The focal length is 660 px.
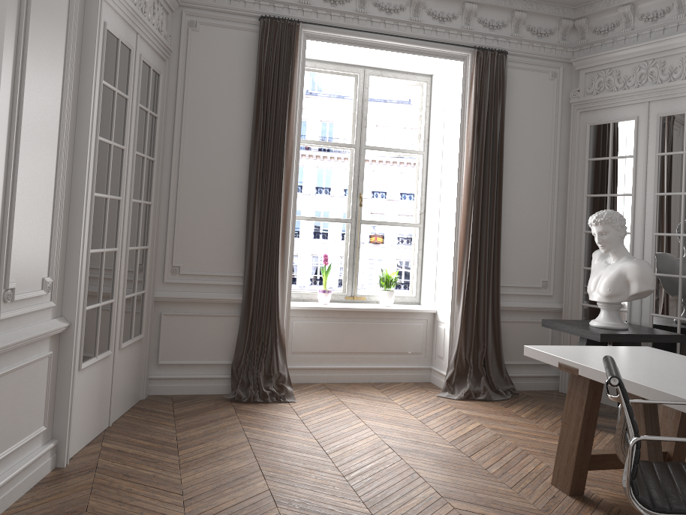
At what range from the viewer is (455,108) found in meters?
6.11

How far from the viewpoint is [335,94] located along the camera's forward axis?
9.29 m

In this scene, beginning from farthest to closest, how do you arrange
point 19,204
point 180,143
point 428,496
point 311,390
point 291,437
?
point 311,390
point 180,143
point 291,437
point 428,496
point 19,204

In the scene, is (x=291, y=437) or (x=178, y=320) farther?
(x=178, y=320)

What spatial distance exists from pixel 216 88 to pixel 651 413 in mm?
3915

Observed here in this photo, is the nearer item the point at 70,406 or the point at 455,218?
the point at 70,406

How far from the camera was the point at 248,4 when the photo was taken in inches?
213

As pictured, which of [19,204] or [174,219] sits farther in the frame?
[174,219]

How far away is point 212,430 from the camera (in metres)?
4.53

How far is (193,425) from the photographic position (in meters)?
4.62

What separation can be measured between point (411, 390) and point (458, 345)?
593mm

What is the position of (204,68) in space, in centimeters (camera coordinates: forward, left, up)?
(536, 114, 155)

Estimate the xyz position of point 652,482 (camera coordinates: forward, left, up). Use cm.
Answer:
(250, -114, -82)

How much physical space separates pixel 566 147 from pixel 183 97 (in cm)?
360

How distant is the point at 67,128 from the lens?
352cm

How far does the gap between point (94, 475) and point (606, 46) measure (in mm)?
5383

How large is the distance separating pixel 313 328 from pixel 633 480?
3.99 meters

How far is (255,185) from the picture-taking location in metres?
5.40

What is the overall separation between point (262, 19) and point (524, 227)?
120 inches

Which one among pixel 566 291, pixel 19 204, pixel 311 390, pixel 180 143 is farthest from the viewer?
pixel 566 291

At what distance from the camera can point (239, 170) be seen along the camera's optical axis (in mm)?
5480

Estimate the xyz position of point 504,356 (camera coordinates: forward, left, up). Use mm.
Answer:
(6230, -1499, -917)

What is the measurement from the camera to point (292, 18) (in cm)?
552
